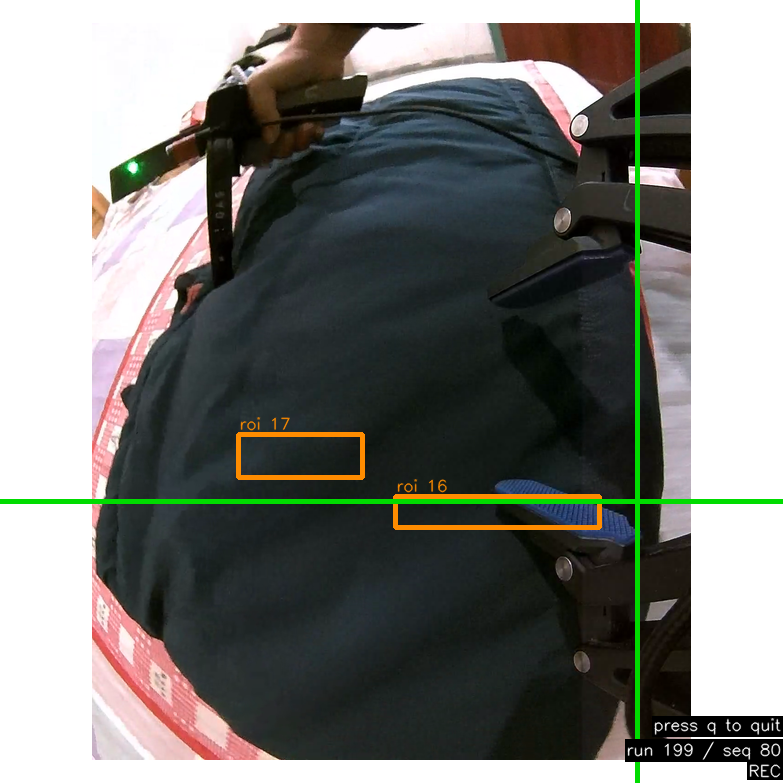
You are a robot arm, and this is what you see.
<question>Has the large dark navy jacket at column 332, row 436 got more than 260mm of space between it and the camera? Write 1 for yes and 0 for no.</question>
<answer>0</answer>
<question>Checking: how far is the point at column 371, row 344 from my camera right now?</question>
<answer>About 127mm.</answer>
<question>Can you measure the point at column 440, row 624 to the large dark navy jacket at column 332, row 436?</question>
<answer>About 89mm.</answer>
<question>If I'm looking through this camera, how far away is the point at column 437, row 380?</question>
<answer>About 120mm.</answer>
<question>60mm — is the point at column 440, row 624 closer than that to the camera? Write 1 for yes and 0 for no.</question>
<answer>0</answer>
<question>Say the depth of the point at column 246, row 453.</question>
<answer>About 120mm.</answer>
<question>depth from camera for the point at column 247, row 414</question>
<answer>About 127mm.</answer>
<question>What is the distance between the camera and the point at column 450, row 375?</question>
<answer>About 120mm.</answer>
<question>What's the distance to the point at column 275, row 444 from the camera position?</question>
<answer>About 119mm.</answer>
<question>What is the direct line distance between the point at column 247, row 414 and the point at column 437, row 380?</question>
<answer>About 90mm.</answer>
